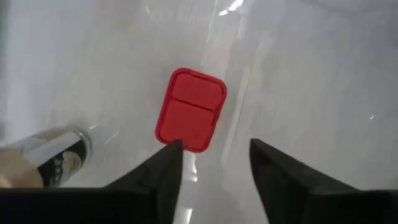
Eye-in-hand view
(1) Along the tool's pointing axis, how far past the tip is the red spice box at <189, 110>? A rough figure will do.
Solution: Approximately 6 cm.
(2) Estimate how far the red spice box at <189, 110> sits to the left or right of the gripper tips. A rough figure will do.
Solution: Estimate: 2 cm to the left.
